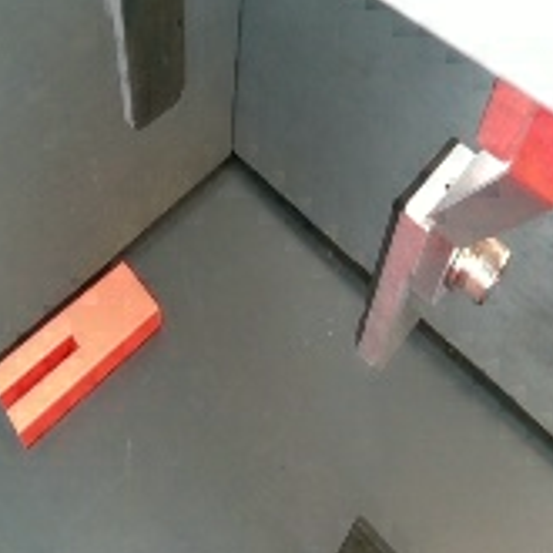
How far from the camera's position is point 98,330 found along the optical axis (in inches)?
12.40

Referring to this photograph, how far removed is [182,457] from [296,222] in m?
0.160

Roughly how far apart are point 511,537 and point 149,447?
8.02 inches

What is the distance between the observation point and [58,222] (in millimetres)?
329

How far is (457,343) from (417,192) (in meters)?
0.243

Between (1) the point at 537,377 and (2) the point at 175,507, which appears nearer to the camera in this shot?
(2) the point at 175,507

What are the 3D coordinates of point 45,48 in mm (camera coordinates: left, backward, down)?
(146, -322, -108)

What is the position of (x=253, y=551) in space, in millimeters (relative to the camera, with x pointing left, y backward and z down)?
(13, -275, 110)

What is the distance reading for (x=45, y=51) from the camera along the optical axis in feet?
1.056

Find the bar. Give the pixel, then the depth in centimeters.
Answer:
[75, 353], 30.6 centimeters

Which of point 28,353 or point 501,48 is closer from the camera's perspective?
point 501,48

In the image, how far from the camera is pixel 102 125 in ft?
1.136

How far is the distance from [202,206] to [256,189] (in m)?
0.043

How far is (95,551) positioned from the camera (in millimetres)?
266

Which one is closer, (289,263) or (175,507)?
(175,507)

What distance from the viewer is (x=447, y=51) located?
35.1 cm

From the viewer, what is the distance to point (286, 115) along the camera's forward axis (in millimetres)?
395

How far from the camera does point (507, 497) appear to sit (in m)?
0.305
